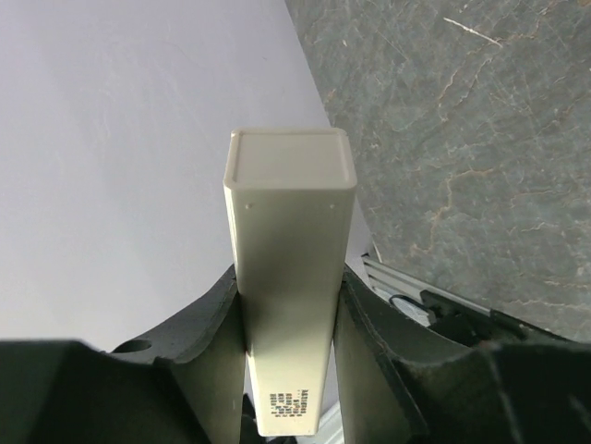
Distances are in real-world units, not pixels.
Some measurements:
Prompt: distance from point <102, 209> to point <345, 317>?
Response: Looks like 68.0 centimetres.

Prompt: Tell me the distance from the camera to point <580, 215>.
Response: It's about 32.6 centimetres away.

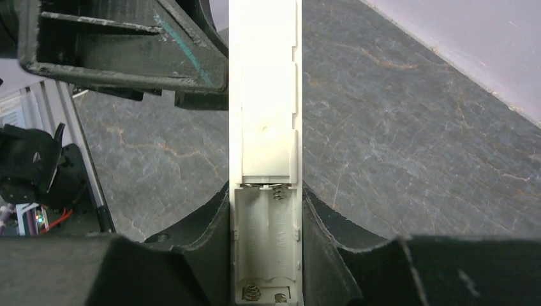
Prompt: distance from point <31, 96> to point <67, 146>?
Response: Looks like 18.9 centimetres.

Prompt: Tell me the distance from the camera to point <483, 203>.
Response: It's about 42.2 centimetres away.

